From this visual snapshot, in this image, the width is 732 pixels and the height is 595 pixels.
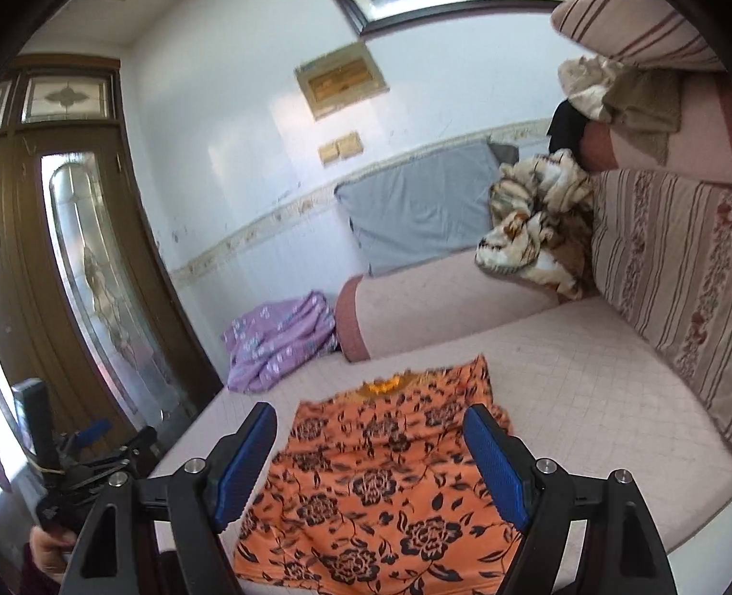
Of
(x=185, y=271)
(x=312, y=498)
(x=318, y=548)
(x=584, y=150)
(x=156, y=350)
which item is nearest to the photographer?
(x=318, y=548)

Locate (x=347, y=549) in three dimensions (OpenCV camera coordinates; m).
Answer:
(-0.026, 0.345, 0.300)

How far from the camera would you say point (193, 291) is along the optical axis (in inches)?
54.79

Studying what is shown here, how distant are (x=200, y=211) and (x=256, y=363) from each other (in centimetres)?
84.5

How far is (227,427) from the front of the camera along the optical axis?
0.770 m

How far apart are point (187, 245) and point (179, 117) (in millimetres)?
720

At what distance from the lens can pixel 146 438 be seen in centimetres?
20.1

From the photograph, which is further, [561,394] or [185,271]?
[185,271]

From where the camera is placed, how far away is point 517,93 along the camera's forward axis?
0.855 meters

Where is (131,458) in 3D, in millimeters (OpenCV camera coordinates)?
(-195, 126, 159)

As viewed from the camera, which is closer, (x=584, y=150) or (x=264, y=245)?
(x=584, y=150)

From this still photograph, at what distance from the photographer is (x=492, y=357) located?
0.665 m

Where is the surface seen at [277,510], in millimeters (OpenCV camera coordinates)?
(-155, 362, 398)

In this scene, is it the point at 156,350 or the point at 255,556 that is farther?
the point at 156,350

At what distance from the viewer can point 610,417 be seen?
33.0 centimetres

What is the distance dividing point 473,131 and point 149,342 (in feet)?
5.372

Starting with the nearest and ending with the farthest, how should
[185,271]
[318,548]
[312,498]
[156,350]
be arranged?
1. [318,548]
2. [312,498]
3. [156,350]
4. [185,271]

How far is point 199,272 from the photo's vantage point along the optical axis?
4.434 feet

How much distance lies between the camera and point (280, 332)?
1055 mm

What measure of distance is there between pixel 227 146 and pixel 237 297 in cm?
73.1

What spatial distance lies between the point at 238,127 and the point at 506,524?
61.06 inches

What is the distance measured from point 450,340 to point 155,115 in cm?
189.5

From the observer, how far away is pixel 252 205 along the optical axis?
3.939 ft
